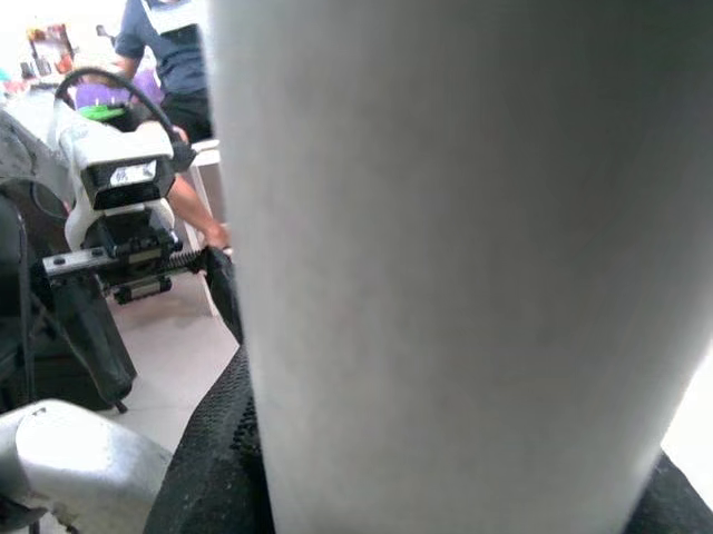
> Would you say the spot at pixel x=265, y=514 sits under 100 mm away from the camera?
yep
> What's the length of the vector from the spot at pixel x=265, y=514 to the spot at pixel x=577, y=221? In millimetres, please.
around 57 mm
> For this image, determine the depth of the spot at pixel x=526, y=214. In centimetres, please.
around 4.6 cm
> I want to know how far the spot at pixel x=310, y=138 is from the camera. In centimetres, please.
around 4.7 cm
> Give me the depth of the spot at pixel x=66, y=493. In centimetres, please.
around 32.0 cm
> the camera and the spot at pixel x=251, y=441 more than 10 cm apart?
nope
